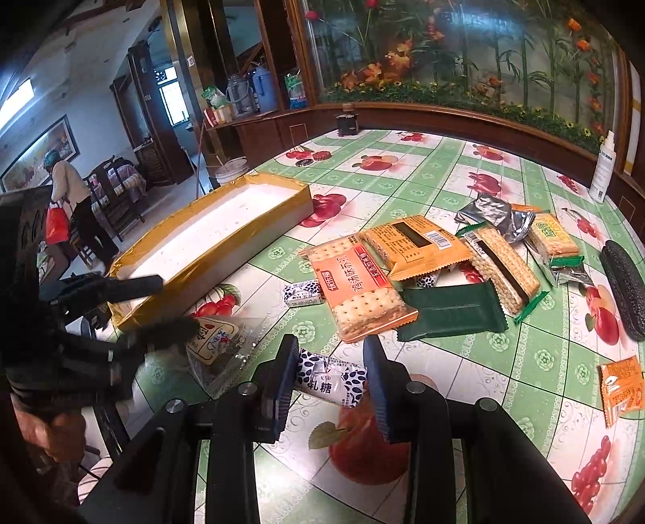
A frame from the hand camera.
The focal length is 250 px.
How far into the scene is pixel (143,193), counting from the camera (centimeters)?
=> roughly 257.0 cm
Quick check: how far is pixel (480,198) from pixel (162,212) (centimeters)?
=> roughly 318.2 cm
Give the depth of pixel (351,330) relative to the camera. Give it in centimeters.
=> roughly 19.0 cm
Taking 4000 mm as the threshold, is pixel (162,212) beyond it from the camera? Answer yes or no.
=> no
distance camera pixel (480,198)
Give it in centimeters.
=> roughly 26.1 cm
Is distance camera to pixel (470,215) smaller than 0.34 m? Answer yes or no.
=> yes
